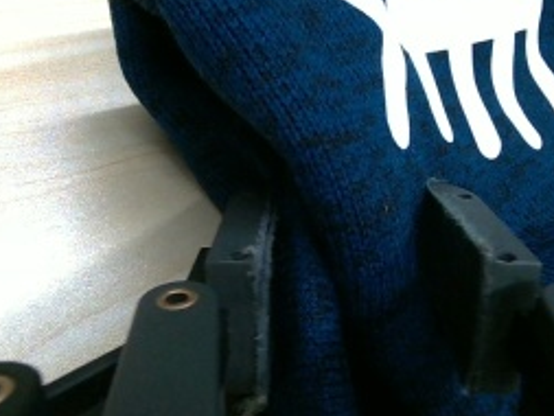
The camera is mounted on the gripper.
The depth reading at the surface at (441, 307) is 8.1 centimetres.
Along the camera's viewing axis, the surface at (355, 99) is 7.8 centimetres out.
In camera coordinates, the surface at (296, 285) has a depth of 8.0 centimetres.
